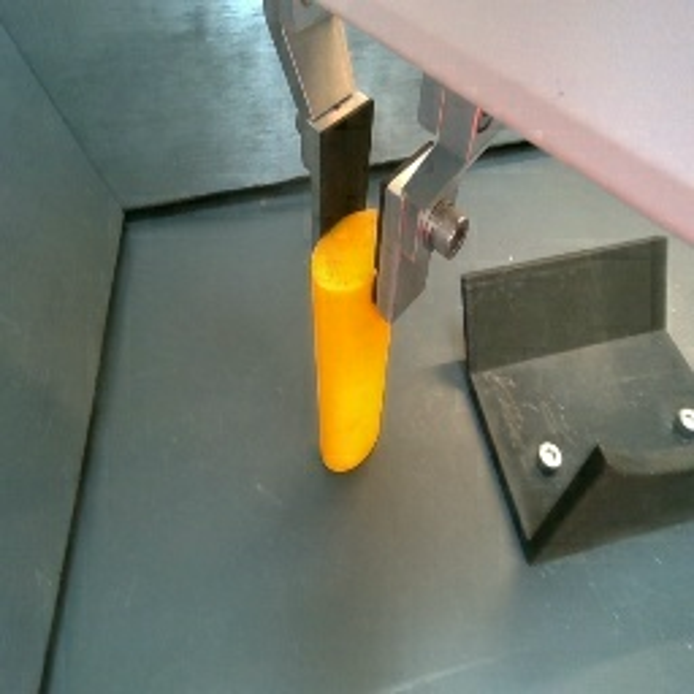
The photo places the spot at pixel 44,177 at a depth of 26 centimeters.
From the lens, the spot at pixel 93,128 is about 30 centimeters away.
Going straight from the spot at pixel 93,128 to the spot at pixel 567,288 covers 32 centimeters.
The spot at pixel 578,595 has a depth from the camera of 18 centimeters.
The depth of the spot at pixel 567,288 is 23 centimeters.
